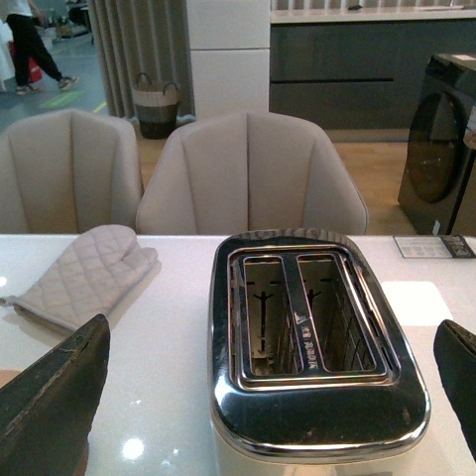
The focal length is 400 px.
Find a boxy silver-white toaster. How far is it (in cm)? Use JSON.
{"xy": [313, 397], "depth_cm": 26.2}
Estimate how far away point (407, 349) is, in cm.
29.8
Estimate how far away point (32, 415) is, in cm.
6.7
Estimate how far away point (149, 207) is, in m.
0.836
